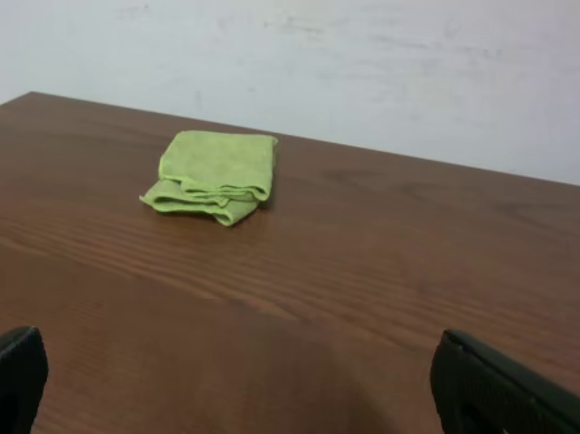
You're trying to reach the green cloth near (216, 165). Move left or right? Answer: Should be left.
Compute the distance along the gripper's forward axis from the finger tips to the green cloth. Answer: Close to 13.8 inches.
